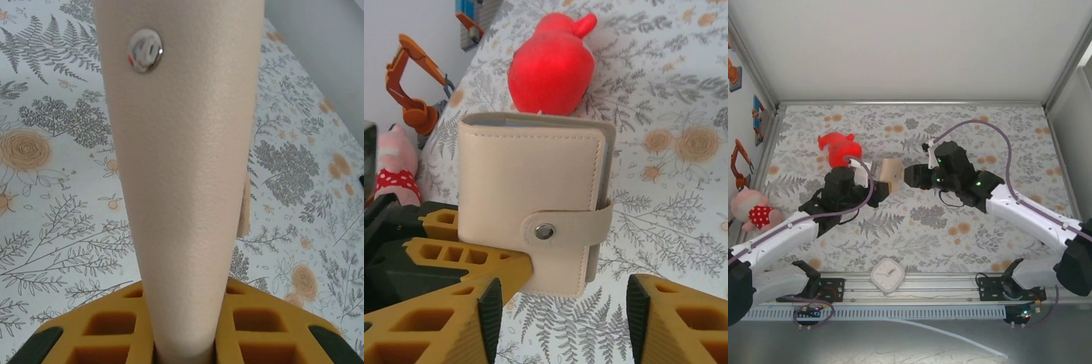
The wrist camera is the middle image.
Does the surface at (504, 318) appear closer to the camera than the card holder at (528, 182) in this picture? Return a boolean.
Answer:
false
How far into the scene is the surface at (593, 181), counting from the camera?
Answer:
The depth is 0.139 meters.
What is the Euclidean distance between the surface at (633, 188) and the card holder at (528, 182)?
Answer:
Somewhere around 0.210 meters.
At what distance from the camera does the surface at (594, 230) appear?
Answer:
The surface at (594, 230) sits about 0.154 meters away.
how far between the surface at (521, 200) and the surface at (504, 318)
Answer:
My estimate is 0.267 meters.
